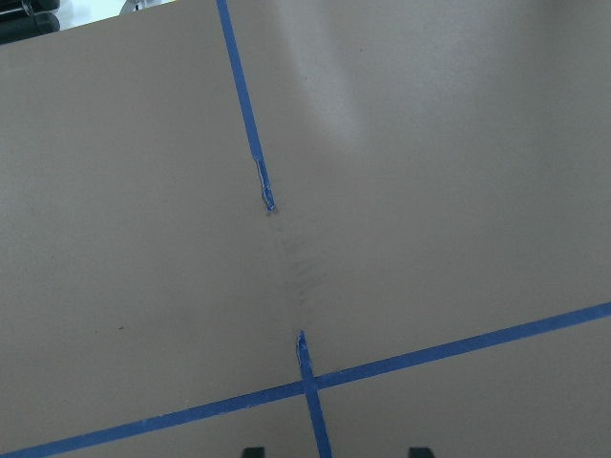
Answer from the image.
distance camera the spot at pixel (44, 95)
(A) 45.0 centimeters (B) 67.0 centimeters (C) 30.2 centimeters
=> (A) 45.0 centimeters
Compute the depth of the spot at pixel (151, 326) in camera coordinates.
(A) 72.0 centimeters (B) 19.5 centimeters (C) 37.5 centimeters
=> (C) 37.5 centimeters
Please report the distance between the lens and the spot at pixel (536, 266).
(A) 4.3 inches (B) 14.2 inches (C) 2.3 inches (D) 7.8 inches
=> (B) 14.2 inches
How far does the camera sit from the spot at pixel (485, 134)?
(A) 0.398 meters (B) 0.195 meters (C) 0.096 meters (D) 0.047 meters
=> (A) 0.398 meters
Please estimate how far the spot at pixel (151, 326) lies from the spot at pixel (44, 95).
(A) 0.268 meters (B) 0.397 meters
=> (A) 0.268 meters
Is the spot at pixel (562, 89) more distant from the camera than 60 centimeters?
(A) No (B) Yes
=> (A) No
